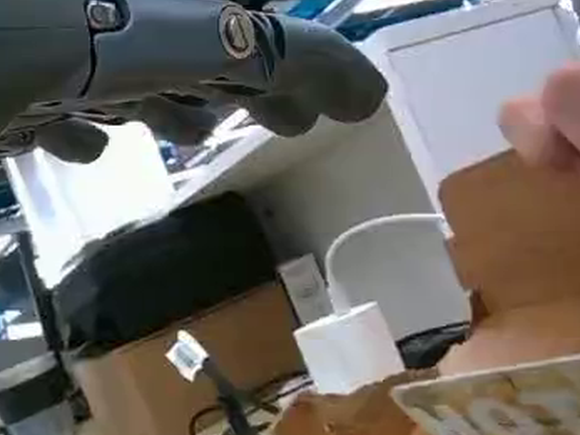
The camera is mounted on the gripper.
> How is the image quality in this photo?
It is somewhat blurry, with overexposed bright areas at the left.
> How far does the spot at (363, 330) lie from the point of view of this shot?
395 millimeters.
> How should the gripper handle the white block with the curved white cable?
Grip it gently by its flat sides and avoid pulling on the cable.
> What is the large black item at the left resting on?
It is resting on a brown cardboard box.
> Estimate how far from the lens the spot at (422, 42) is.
496 millimeters.
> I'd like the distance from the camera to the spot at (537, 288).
281 millimeters.
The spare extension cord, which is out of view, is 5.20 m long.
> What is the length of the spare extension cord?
5.20 m
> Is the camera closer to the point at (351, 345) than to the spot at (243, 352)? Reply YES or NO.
YES.
